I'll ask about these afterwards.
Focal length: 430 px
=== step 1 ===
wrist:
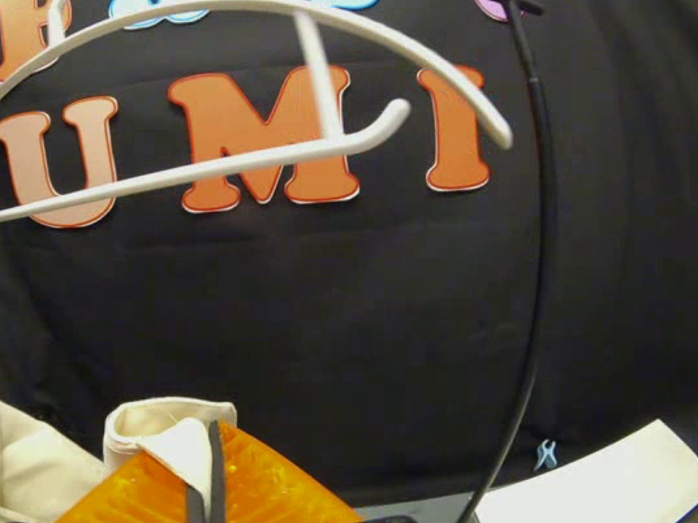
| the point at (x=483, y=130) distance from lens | 37.8 inches |
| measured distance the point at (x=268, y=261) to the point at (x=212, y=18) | 25.0 inches |
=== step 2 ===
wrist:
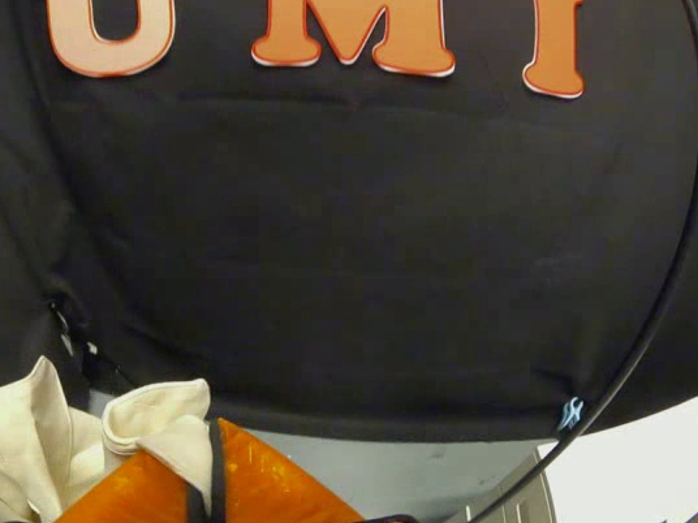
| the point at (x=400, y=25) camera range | 25.7 inches |
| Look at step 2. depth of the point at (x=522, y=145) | 32.7 inches |
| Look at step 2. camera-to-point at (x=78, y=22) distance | 22.1 inches |
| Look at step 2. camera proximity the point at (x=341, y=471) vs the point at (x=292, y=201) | the point at (x=292, y=201) |
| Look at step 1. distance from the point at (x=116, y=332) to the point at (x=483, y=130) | 41.1 inches |
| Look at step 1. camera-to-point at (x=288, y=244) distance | 34.9 inches |
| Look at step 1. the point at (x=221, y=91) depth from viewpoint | 30.9 inches |
